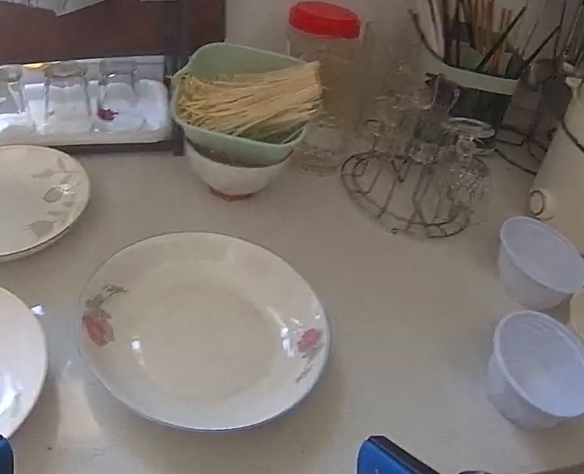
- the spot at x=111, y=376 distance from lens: 38.9 cm
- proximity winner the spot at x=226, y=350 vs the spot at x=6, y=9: the spot at x=226, y=350
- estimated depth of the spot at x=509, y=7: 77.0 cm
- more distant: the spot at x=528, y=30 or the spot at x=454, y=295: the spot at x=528, y=30
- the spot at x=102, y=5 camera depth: 57.7 cm
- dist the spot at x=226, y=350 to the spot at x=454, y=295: 26.1 cm
